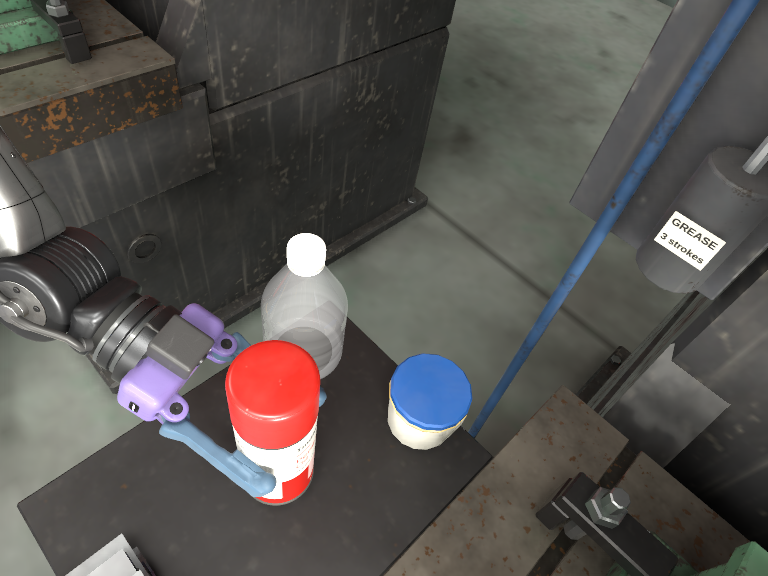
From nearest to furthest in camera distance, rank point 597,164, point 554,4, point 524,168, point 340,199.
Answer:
point 597,164
point 340,199
point 524,168
point 554,4

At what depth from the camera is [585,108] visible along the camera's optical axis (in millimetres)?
2660

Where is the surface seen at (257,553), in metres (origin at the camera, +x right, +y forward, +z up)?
(-0.110, 0.470, -0.232)

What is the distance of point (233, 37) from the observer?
105.1cm

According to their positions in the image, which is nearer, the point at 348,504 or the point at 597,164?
the point at 348,504

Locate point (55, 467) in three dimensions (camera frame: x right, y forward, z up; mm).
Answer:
(-795, 1302, -434)

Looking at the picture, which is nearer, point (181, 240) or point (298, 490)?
point (298, 490)

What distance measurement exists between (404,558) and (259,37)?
100.5 centimetres

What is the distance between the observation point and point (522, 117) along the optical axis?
253.5cm

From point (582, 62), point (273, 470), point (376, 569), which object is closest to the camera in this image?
point (273, 470)

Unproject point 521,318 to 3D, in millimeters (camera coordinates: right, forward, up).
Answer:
(455, 1780, -101)

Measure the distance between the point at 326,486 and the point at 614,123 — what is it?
0.444 meters

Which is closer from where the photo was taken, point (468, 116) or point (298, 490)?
point (298, 490)

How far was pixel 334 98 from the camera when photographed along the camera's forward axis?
1.360 m

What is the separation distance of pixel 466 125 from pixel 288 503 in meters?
2.197

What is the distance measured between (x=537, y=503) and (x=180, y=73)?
953 mm

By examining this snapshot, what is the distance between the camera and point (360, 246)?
1.886 meters

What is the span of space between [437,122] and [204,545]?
2212 millimetres

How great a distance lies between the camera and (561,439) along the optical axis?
0.576 metres

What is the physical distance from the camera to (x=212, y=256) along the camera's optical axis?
1412 mm

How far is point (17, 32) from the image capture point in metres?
0.862

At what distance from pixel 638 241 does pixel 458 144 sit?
1864 millimetres

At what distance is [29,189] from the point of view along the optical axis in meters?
0.375
